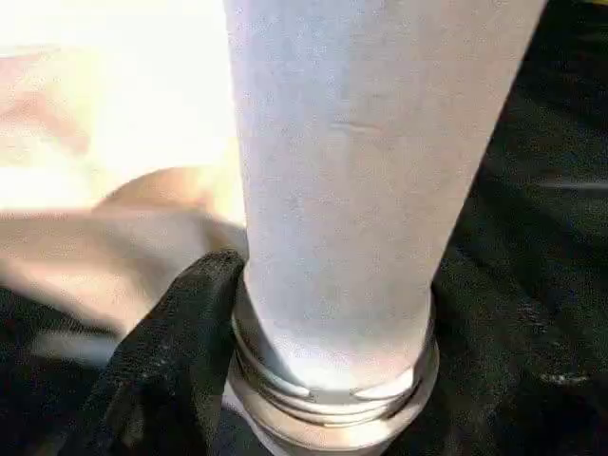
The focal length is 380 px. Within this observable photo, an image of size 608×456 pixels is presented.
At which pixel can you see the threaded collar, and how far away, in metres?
[333,399], 0.084 metres

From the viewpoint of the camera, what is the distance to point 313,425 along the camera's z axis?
0.09m

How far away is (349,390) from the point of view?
83mm

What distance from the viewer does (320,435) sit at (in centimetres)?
8.6

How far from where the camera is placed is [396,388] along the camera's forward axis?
0.08 m
